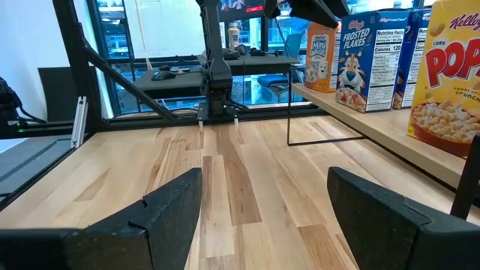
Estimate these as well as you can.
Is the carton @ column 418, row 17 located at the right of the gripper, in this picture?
Yep

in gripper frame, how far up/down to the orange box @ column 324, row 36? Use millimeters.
For the arm to point straight at the orange box @ column 324, row 36, its up/down shift in the gripper's frame is 69 millimeters up.

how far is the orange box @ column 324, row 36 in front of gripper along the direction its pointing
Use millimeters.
Along the gripper's pointing direction, the orange box @ column 324, row 36 lies ahead of the fingertips by 361 millimeters.

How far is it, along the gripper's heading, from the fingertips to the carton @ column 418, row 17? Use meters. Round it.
Looking down the gripper's axis, the fingertips are behind the carton @ column 418, row 17 by 0.22 meters.

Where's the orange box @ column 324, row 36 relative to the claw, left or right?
The side of the gripper that the orange box @ column 324, row 36 is on is the right.

